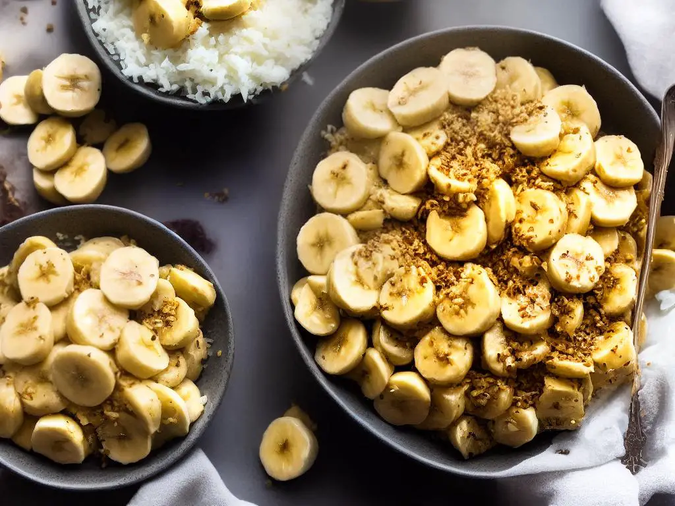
<question>Does a 10 centimeters opening suffice to grasp the large dark ceramic bowl at (385, 74) across its width?</question>
<answer>no</answer>
<question>How broad is the sliced banana pile at (476, 250), in centimetres?</question>
<answer>19.1 centimeters</answer>
<question>What would you say the width of the banana slice at (470, 303) is, in centimetres?</question>
<answer>3.5 centimeters</answer>
<question>What is the distance between the camera and the banana slice at (470, 303), in centimetres?</question>
<answer>50.7 centimeters</answer>
